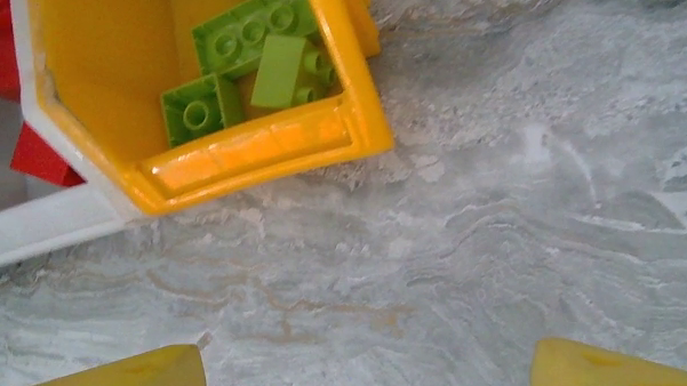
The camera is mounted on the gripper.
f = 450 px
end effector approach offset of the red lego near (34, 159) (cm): 14
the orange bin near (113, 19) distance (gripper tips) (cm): 19
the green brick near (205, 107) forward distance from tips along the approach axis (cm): 14
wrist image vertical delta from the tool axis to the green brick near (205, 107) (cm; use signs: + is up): 2
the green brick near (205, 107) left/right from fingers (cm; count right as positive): -7
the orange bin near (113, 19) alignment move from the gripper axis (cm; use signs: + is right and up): [-11, 6]
